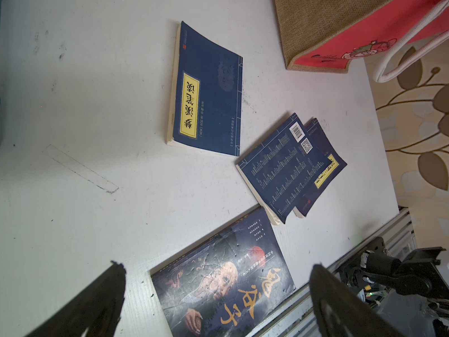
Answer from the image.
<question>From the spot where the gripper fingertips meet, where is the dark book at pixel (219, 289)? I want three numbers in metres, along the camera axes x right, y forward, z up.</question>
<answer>(0.002, 0.190, -0.123)</answer>
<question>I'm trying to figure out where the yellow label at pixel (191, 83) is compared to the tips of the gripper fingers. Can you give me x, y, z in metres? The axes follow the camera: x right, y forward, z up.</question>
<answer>(-0.043, 0.206, 0.177)</answer>
